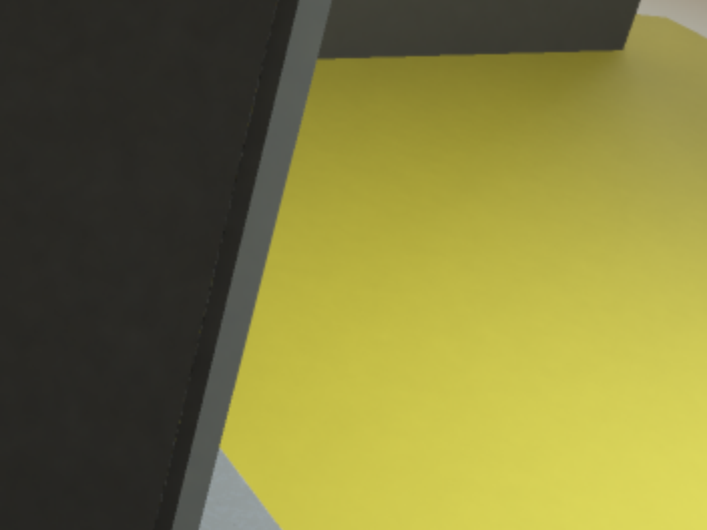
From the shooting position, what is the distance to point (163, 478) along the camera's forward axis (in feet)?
1.83

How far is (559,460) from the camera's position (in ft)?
8.05

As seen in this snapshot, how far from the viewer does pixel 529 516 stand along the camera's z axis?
2.26 m

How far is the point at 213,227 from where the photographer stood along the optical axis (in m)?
0.51

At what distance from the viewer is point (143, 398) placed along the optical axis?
1.786ft
